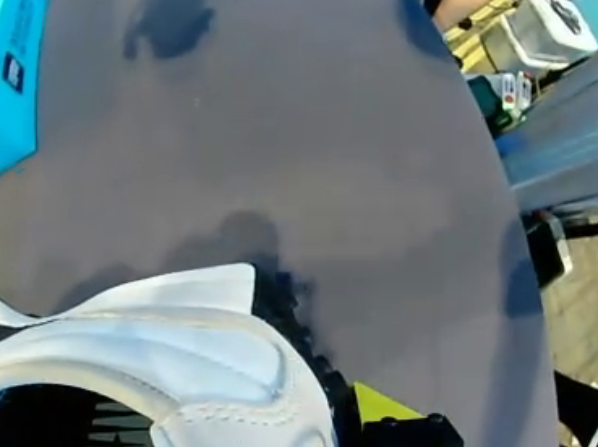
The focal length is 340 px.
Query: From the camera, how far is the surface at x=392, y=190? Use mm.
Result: Approx. 423 millimetres
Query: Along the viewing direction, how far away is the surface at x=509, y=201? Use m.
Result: Approx. 0.447 metres
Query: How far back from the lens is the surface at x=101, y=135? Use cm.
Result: Approx. 38.8 centimetres
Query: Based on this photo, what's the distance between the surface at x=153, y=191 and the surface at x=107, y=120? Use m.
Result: Approx. 0.128 metres
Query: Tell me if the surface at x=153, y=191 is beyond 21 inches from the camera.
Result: No
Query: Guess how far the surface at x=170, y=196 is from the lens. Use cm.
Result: Approx. 38.8 centimetres
